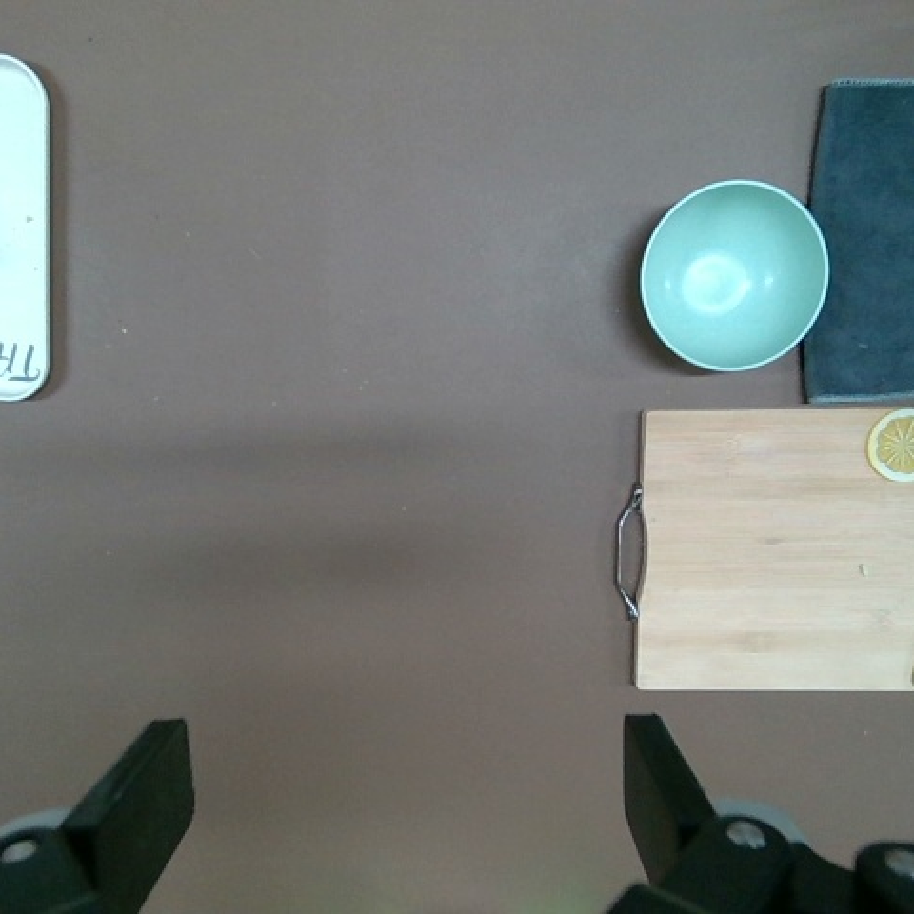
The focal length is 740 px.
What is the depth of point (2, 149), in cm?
57.6
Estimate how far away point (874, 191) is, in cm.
55.8
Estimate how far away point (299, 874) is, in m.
0.667
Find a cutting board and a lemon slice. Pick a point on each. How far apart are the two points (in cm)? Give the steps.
Cutting board: at (789, 560), depth ≈ 60.0 cm
Lemon slice: at (907, 437), depth ≈ 57.8 cm
Difference in the image plane ≈ 13.1 cm
Depth difference = 60.0 - 57.8 = 2.2 cm
Straight-line distance = sqrt(difference in the image plane^2 + depth difference^2) = sqrt(13.1^2 + 2.2^2) = 13.3 cm
